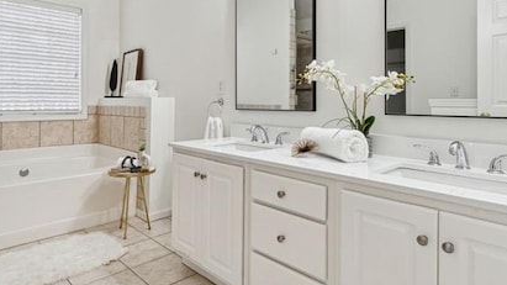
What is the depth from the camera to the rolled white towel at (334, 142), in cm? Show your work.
Edge pixels: (299, 138), (368, 144)
Actual size across the line of sight ≈ 33.7 cm
Size in pixels = √((368 − 299)² + (144 − 138)²) = 69 px
Focal length ≈ 340 px
Distance from the camera = focal length × actual size ÷ size in pixels = 340 × 33.7 ÷ 69 = 166.1 cm
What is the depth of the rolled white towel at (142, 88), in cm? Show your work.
Edge pixels: (122, 88), (157, 88)
Actual size across the line of sight ≈ 34.8 cm
Size in pixels = 157 − 122 = 35 px
Distance from the camera = focal length × actual size ÷ size in pixels = 340 × 34.8 ÷ 35 = 338.1 cm
